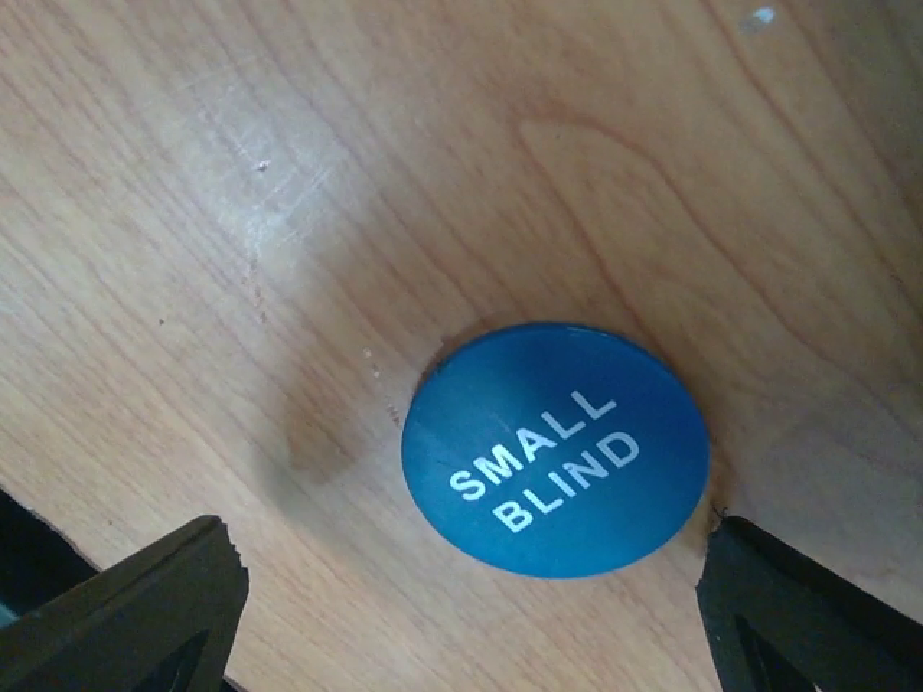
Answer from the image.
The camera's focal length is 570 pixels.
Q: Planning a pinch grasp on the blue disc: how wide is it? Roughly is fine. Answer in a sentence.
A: Side to side, the width of the blue disc is about 5 cm.
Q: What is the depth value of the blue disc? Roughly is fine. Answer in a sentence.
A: Relative to the camera, the blue disc sits at a depth of 9 cm.
